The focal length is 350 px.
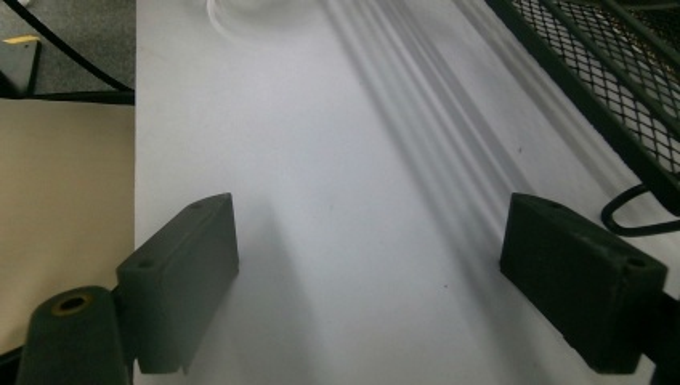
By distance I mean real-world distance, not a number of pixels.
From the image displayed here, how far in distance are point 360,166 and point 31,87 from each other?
1361 millimetres

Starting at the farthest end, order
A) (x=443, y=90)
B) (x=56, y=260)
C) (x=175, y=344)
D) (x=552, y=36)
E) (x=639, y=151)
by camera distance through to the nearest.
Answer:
1. (x=56, y=260)
2. (x=443, y=90)
3. (x=552, y=36)
4. (x=639, y=151)
5. (x=175, y=344)

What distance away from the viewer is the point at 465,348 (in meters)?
0.09

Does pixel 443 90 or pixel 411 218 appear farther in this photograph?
pixel 443 90

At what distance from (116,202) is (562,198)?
0.22m

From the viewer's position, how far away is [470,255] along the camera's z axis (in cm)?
10.3

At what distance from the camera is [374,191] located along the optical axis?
11.4 centimetres

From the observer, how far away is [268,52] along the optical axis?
0.15 m

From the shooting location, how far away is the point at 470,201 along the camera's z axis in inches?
4.42

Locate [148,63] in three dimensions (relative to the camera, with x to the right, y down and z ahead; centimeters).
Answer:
(-8.0, -5.4, 14.4)

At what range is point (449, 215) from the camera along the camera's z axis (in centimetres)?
11.0

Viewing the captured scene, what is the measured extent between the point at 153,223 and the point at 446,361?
94 mm

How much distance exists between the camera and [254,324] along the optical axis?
9.4 centimetres

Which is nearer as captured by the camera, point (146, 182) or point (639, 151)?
point (639, 151)

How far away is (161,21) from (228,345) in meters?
0.15

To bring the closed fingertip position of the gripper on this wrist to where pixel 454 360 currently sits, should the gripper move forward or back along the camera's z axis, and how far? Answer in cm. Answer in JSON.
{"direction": "back", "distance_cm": 2.3}

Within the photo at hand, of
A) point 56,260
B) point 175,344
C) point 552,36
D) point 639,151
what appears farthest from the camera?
point 56,260

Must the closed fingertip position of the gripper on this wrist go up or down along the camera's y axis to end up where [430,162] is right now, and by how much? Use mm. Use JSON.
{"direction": "up", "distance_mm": 19}

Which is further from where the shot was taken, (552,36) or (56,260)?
(56,260)

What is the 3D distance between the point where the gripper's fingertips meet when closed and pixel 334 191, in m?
0.01

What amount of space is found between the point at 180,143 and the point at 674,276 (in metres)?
0.16

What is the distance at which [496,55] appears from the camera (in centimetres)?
14.5

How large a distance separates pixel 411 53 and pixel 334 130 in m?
0.05

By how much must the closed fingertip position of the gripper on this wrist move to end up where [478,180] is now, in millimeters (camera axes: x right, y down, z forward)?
(38, -12, 4)

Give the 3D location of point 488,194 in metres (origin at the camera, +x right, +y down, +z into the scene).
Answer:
(0.049, 0.001, 0.113)

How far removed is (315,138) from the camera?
0.12 m

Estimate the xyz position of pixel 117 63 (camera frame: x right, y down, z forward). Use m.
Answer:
(-0.702, -0.413, 1.098)
